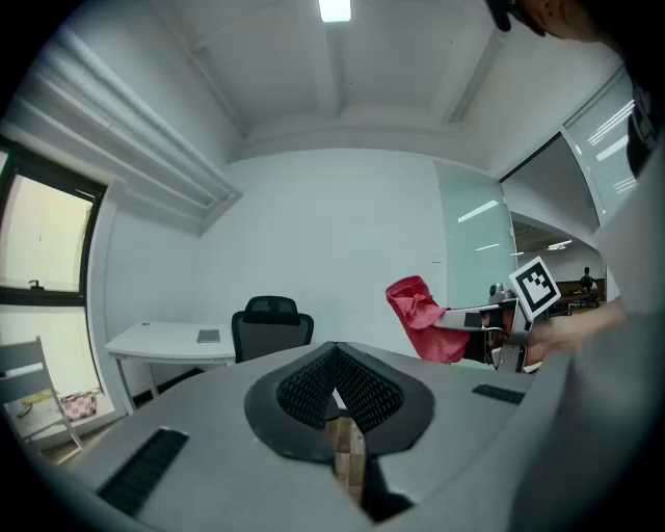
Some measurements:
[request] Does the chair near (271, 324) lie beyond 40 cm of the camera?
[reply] Yep
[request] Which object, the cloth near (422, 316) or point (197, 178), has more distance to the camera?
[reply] point (197, 178)
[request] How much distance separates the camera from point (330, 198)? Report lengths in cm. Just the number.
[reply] 129.8
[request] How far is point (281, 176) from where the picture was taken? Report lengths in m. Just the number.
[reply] 1.381
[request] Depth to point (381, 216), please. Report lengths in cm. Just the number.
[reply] 123.7
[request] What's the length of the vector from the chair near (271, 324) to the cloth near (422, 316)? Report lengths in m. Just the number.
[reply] 0.938
